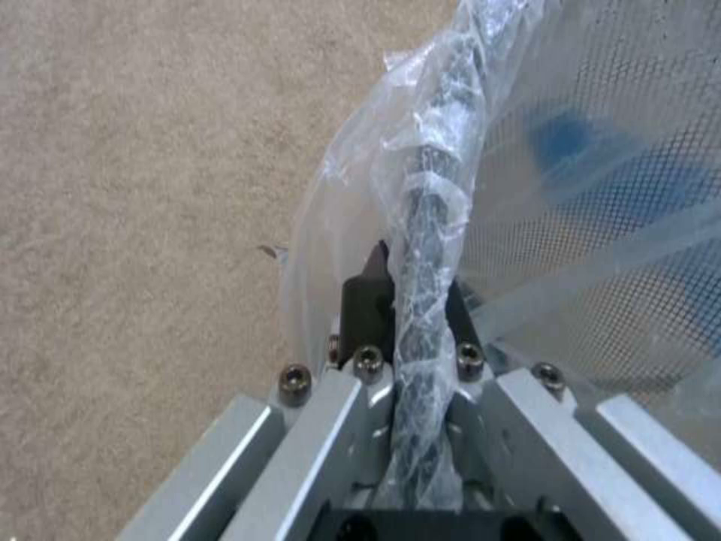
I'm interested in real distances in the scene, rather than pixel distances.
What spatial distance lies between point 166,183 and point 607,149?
37.0 centimetres

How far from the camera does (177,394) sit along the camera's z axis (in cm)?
31.3

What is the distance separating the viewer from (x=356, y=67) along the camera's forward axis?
447mm

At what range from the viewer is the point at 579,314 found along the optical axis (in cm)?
24.1

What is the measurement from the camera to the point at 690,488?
6.4cm

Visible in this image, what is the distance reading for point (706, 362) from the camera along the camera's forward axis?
19.3 cm

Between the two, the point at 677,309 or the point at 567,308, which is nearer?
the point at 677,309

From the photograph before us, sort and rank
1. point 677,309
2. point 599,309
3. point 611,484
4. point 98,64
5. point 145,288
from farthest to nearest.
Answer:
point 98,64
point 145,288
point 599,309
point 677,309
point 611,484

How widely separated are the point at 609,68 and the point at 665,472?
177 mm

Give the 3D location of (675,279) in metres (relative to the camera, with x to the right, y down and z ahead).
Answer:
(0.179, 0.003, 0.203)

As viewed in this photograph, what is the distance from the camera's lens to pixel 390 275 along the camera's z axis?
123 mm

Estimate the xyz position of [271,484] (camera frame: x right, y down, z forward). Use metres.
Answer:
(-0.016, 0.029, 0.067)

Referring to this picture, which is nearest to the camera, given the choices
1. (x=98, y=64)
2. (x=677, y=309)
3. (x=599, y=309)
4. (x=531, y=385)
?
(x=531, y=385)

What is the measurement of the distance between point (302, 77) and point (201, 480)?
41.6 centimetres

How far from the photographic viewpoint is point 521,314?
10.21 inches

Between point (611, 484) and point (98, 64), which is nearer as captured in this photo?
point (611, 484)

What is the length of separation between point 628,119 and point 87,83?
0.48 metres

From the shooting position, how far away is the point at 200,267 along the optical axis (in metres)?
0.35

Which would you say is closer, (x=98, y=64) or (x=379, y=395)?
(x=379, y=395)

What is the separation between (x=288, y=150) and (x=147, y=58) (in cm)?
17.6

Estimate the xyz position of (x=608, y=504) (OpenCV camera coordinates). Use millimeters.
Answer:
(42, 29, 61)

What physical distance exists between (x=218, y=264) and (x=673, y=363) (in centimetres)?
34.8

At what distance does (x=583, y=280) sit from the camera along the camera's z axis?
238 mm
